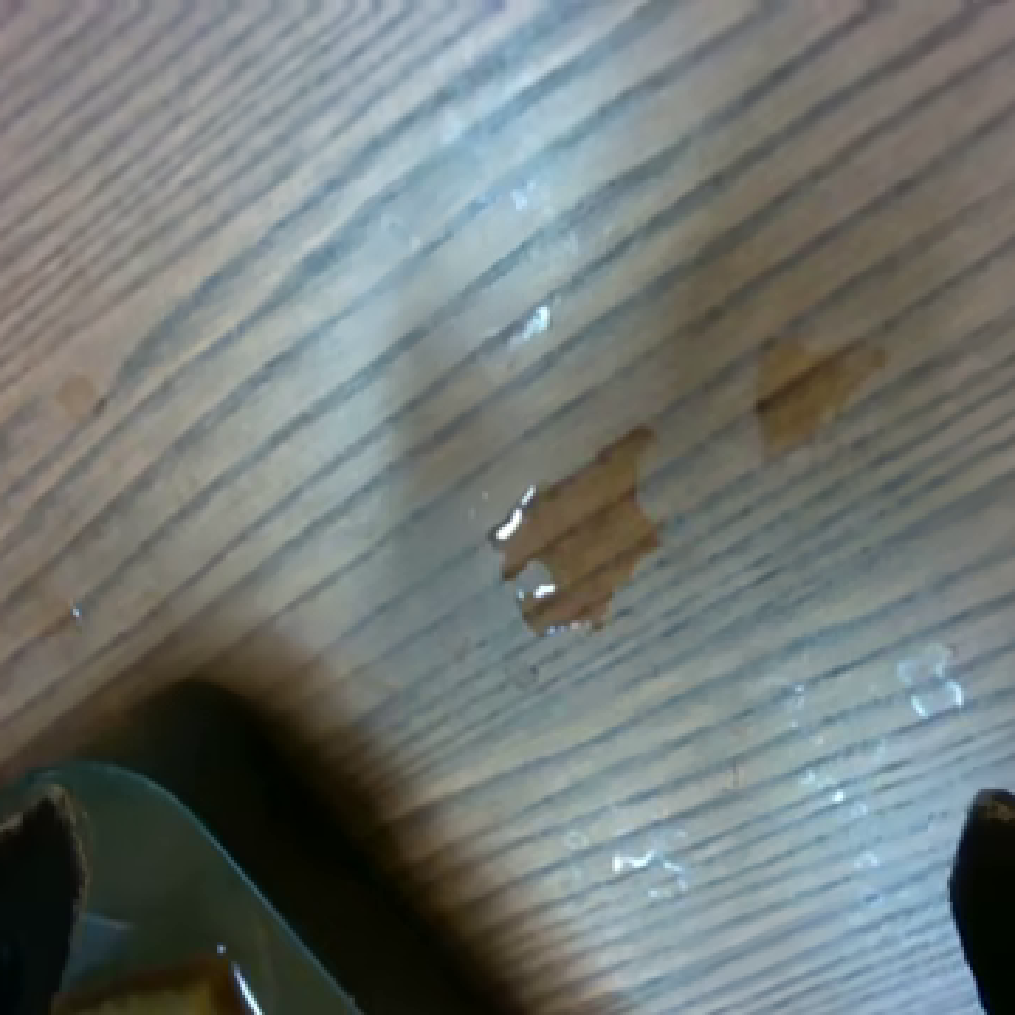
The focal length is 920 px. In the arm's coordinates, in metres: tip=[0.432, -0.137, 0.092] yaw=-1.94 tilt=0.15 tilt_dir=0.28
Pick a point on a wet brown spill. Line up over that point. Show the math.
Wet brown spill: at (582, 525)
Where the gripper would land: (558, 527)
Gap right in the image: about 0.005 m
Gap up in the image: about 0.001 m
Image right, in the arm's axes = (cos(yaw), sin(yaw)) = (cos(-1.94), sin(-1.94)) = (-0.361, -0.933)
Image up, in the arm's axes = (-sin(yaw), cos(yaw)) = (0.933, -0.361)
Move = gap right * image right + gap up * image up = 0.005 * (-0.361, -0.933) + 0.001 * (0.933, -0.361) = (-0.001, -0.005) m
New position = tip + move = (0.432, -0.137) + (-0.001, -0.005) = (0.431, -0.142) m
Distance to move = sqrt((-0.001)^2 + (-0.005)^2) = 0.005 m
Lined up before moving (within 0.02 m)? 0.005 < 0.02, so yes
